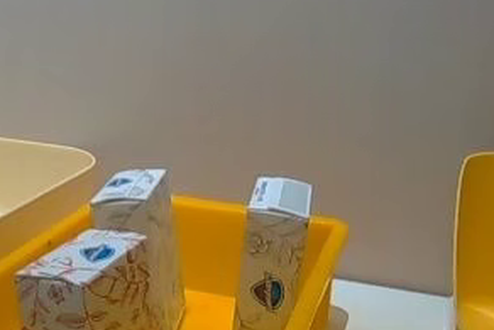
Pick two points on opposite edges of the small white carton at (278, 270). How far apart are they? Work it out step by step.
True size ≈ 3.3 cm
Edges: (242, 265), (299, 273)
Size in pixels = √((299 − 242)² + (273 − 265)²) = 58 px
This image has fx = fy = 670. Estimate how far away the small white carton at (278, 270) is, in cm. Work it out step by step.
Depth = focal length × true size ÷ size in pixels = 670 × 3.3 ÷ 58 = 38.1 cm
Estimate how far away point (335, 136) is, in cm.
49.7
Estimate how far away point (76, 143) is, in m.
0.58
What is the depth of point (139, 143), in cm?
55.9
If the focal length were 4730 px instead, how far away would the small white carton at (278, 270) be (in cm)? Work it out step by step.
Depth = focal length × true size ÷ size in pixels = 4730 × 3.3 ÷ 58 = 269.1 cm
